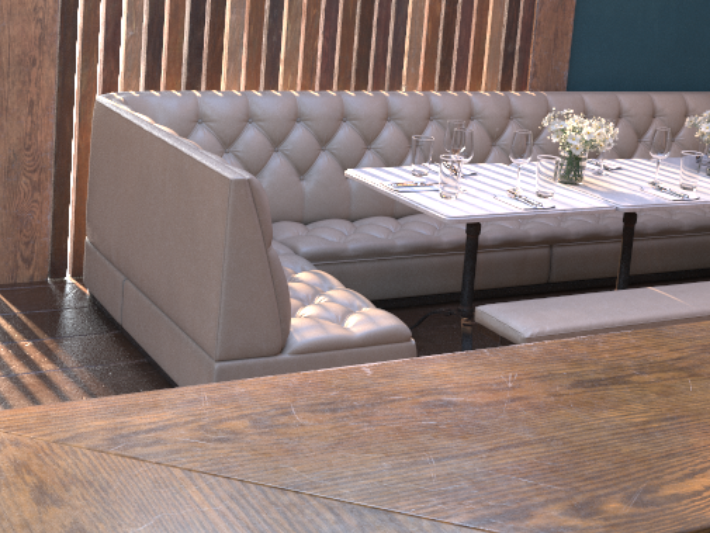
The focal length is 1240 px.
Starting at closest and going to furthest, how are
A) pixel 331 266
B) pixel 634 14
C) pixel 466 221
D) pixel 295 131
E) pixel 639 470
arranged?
pixel 639 470 < pixel 466 221 < pixel 331 266 < pixel 295 131 < pixel 634 14

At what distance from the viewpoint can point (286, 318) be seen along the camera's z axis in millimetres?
4171

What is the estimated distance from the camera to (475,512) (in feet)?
5.21

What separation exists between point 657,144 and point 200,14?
2.10 metres

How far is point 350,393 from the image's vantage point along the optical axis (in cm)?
193

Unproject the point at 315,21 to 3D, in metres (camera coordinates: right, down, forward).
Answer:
(-0.19, -1.16, 5.82)

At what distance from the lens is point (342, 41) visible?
5914 mm

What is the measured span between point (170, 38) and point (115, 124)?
77cm

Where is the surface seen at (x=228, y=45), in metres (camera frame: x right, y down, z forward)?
(-0.58, -1.01, 5.65)

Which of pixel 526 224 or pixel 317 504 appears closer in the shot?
pixel 317 504

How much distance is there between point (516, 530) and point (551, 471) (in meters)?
0.18

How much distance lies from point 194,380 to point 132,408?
2439mm

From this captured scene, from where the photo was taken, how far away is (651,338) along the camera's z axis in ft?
7.49

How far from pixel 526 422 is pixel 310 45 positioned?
4197 mm

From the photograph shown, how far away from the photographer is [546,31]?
6.45m

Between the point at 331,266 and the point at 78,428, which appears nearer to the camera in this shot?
the point at 78,428

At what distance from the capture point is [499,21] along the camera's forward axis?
6.31 metres

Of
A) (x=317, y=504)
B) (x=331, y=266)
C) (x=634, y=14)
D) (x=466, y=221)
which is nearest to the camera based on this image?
(x=317, y=504)

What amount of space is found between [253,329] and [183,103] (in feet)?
5.40

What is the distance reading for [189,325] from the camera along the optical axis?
14.0ft

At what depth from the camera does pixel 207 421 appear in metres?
1.80

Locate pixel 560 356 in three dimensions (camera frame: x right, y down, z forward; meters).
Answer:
(0.35, 0.15, 2.15)

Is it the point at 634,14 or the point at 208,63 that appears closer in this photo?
the point at 208,63
